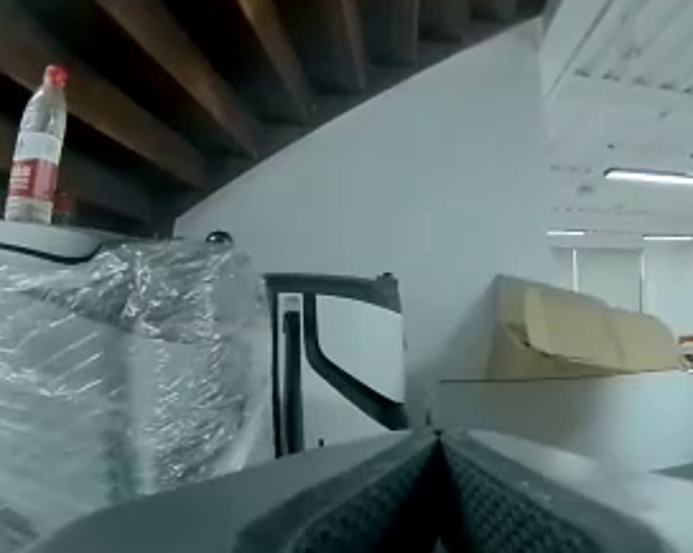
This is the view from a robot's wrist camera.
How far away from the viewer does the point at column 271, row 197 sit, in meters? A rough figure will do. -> Approximately 1.67 meters
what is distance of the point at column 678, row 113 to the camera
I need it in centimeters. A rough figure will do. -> Approximately 202 centimeters
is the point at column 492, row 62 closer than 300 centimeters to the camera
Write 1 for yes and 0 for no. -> 1
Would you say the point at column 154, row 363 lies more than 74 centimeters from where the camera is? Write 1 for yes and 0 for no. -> 0
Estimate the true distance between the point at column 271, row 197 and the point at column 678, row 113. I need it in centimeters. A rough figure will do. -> Approximately 289 centimeters
